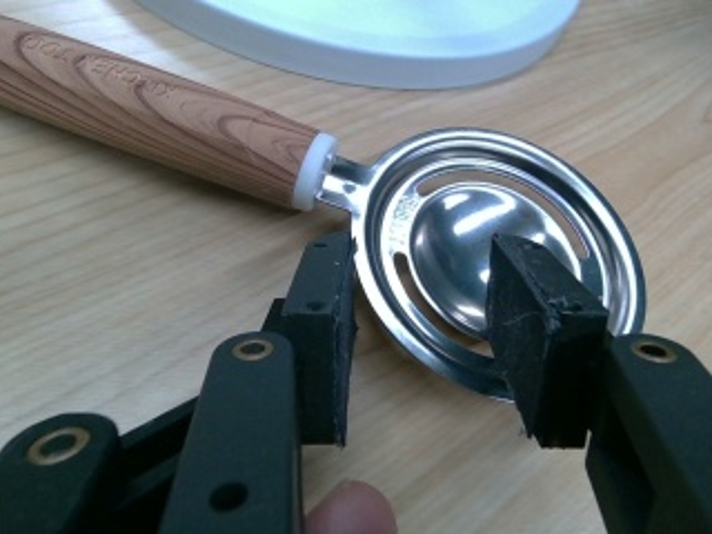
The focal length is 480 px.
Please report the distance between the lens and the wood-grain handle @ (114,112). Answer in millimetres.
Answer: About 107 millimetres.
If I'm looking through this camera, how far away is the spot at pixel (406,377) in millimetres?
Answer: It's 107 millimetres away.
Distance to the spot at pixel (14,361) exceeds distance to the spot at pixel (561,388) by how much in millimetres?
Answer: Depth difference is 21 millimetres.
